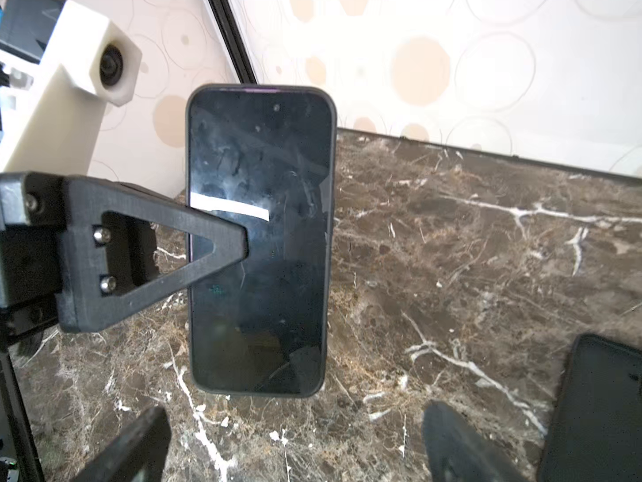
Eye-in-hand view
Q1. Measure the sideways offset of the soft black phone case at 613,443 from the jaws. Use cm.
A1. Probably 25.9 cm right.

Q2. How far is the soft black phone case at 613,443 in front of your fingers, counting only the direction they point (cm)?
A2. 8.5 cm in the pointing direction.

